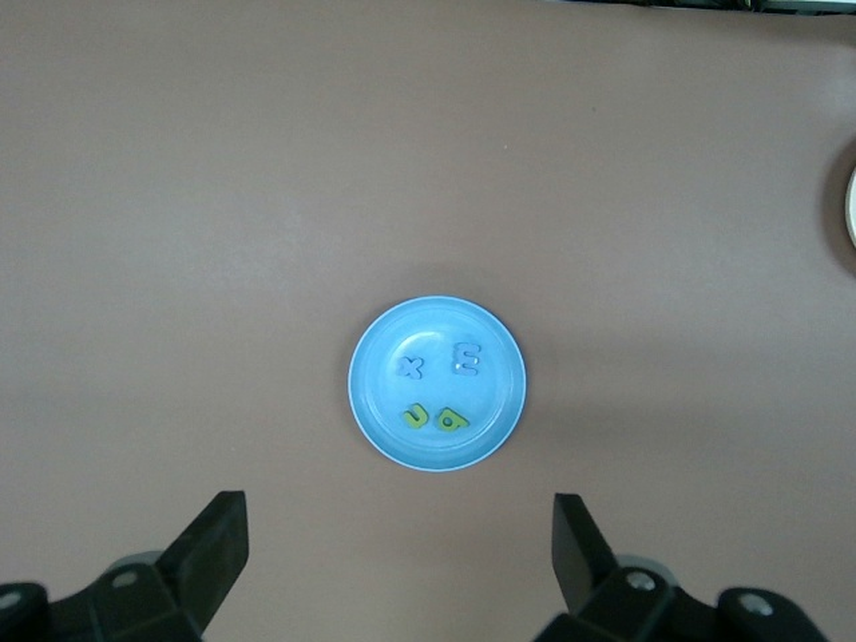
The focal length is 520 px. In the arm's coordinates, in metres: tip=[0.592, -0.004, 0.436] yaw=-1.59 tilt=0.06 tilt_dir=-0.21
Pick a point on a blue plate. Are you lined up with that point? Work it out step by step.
Blue plate: pixel (438, 373)
Where the gripper would land: (419, 371)
Offset right in the image ≈ 0.021 m
Offset up in the image ≈ -0.003 m
Image right, in the arm's axes = (cos(yaw), sin(yaw)) = (cos(-1.59), sin(-1.59)) = (-0.019, -1.000)
Image up, in the arm's axes = (-sin(yaw), cos(yaw)) = (1.000, -0.019)
Move = offset right × image right + offset up × image up = 0.021 × (-0.019, -1.000) + (-0.003) × (1.000, -0.019) = (-0.003, -0.021) m
New position = tip + move = (0.592, -0.004) + (-0.003, -0.021) = (0.589, -0.025) m
Length of the move = √((-0.003)² + (-0.021)²) = 0.021 m
Lined up (within 0.02 m)? 0.021 ≥ 0.02, so no
